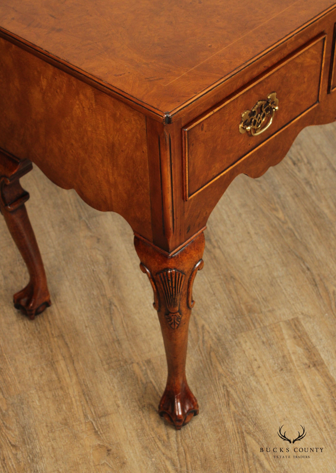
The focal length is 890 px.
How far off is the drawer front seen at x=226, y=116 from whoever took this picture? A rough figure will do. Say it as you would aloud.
One hundred forty-one centimetres
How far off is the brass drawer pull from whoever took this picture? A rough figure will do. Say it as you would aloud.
One hundred forty-seven centimetres
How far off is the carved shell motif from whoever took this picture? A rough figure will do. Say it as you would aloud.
One hundred fifty-four centimetres
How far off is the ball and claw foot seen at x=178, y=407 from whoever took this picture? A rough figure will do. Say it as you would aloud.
One hundred seventy-seven centimetres
